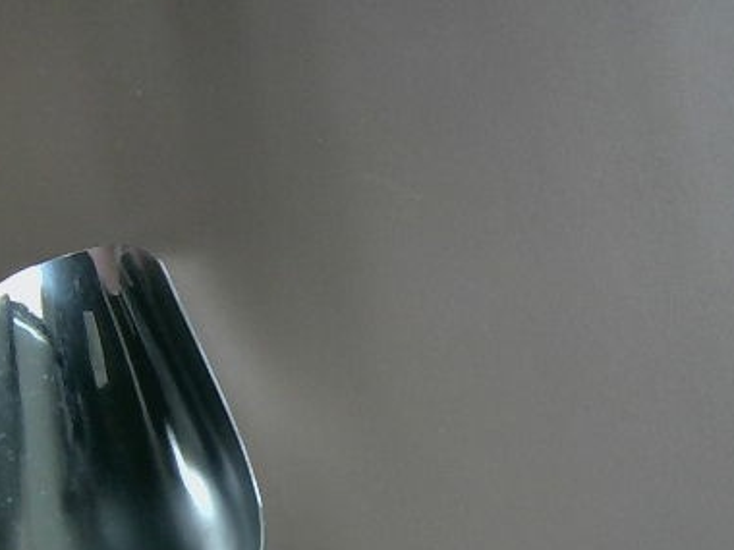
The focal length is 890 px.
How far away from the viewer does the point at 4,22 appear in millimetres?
328

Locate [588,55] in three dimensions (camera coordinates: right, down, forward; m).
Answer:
(0.078, -0.077, 0.313)

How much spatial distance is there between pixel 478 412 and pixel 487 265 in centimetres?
5.2

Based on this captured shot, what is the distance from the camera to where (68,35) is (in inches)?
12.87

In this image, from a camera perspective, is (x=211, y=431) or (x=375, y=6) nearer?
(x=211, y=431)

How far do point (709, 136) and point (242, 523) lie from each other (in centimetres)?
20.7

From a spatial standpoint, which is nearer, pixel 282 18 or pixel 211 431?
pixel 211 431

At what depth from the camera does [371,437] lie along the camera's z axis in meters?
0.317

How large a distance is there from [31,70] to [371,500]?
0.195 meters

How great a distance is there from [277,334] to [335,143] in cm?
7.1

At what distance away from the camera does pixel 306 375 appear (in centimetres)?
31.9

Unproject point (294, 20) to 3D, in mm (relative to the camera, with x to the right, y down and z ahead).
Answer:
(-25, -90, 321)

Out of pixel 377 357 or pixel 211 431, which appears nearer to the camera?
pixel 211 431

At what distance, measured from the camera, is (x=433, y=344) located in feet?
1.036

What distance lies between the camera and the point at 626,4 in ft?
1.024

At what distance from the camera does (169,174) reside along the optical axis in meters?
0.324

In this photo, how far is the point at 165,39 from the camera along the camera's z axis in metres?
0.324

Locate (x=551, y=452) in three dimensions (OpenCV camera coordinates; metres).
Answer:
(0.065, 0.063, 0.312)

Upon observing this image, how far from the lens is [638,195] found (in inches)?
12.23

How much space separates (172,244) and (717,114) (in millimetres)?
198

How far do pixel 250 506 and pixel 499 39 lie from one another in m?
0.181
